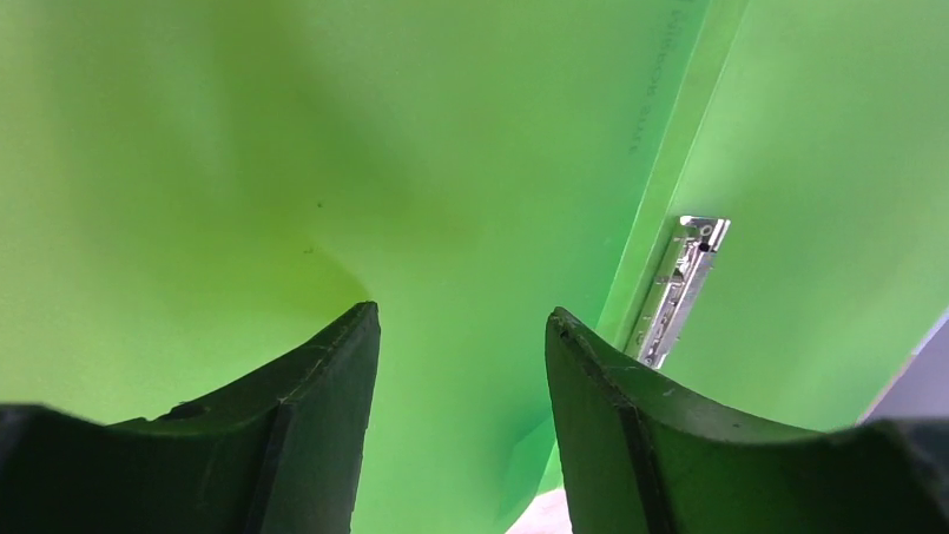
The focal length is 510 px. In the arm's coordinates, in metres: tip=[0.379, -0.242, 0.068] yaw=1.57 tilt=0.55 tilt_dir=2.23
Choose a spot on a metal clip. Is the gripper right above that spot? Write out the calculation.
Metal clip: pixel (697, 236)
Spot straight below the gripper: (398, 243)
Gap right in the picture ≈ 0.151 m
Gap up in the picture ≈ -0.028 m
Picture right, in the arm's axes = (cos(yaw), sin(yaw)) = (cos(1.57), sin(1.57)) = (0.001, 1.000)
Picture up, in the arm's axes = (-sin(yaw), cos(yaw)) = (-1.000, 0.001)
Move = gap right × picture right + gap up × picture up = 0.151 × (0.001, 1.000) + (-0.028) × (-1.000, 0.001) = (0.028, 0.151) m
Goal = tip + move = (0.379, -0.242) + (0.028, 0.151) = (0.407, -0.091) m
Distance to move = √(0.028² + 0.151²) = 0.154 m
Lined up (within 0.02 m)? 0.154 ≥ 0.02, so no
